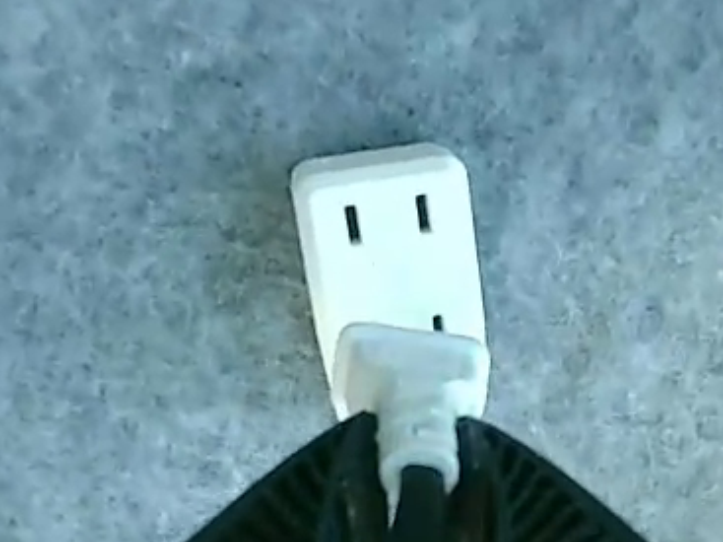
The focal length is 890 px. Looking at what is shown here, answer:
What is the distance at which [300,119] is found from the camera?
163mm

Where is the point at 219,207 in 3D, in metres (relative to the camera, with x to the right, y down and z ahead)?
(-0.025, -0.011, 0.163)

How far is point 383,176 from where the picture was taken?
0.500 ft

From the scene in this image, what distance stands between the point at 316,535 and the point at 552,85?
106 millimetres

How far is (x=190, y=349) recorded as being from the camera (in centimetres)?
16.8

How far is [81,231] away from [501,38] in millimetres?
83

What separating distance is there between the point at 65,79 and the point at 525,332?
0.318ft

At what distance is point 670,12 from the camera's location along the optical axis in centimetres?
17.6

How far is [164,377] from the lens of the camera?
0.553ft

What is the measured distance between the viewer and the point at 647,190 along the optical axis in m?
0.182

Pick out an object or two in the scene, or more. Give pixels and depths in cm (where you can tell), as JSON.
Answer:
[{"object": "white moulded plug", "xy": [410, 379]}, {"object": "boxy socket", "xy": [383, 235], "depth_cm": 15.5}]

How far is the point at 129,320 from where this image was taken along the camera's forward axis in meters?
0.164

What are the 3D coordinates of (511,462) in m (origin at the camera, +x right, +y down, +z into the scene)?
(0.019, 0.024, 0.109)

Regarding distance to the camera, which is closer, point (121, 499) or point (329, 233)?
point (329, 233)

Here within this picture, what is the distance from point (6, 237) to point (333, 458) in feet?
0.250

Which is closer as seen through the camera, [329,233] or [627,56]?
[329,233]

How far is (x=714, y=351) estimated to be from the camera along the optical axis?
0.640 ft
